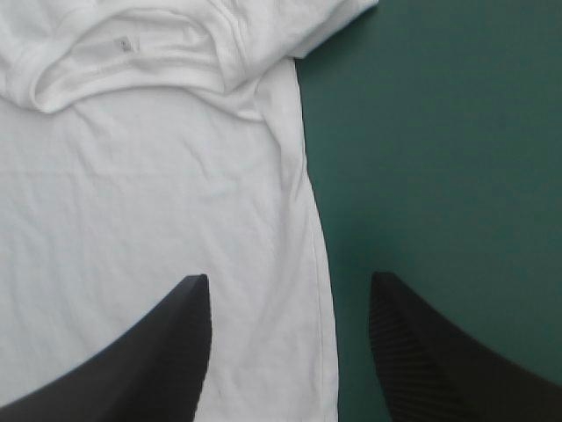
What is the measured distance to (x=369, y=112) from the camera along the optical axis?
1.092 ft

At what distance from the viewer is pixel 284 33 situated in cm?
34.9

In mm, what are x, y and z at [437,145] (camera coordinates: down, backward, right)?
(-33, -322, 117)

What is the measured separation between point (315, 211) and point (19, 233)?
9.82 inches

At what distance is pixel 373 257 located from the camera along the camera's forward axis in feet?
1.058

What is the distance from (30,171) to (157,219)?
12.2 centimetres

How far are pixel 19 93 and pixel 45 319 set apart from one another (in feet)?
0.636

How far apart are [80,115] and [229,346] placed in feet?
0.747

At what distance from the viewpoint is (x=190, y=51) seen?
0.360 metres

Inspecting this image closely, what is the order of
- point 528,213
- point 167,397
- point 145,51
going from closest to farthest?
point 167,397 → point 528,213 → point 145,51

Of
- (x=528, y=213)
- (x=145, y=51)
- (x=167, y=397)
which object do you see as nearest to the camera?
(x=167, y=397)

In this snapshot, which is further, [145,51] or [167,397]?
[145,51]

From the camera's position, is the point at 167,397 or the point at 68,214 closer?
the point at 167,397

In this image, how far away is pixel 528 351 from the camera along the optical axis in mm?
299

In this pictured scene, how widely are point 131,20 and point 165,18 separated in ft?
0.101

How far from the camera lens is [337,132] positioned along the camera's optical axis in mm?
336

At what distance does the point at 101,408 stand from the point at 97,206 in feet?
1.058

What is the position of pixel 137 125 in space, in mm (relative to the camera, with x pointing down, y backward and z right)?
(-54, -361, -118)

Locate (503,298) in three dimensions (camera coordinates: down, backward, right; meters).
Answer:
(0.075, -0.305, 0.156)

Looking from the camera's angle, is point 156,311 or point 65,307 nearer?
point 156,311

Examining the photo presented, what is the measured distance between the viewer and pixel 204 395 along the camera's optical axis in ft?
1.085

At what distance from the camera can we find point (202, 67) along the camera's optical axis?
0.357 metres

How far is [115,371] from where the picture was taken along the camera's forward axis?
75 millimetres
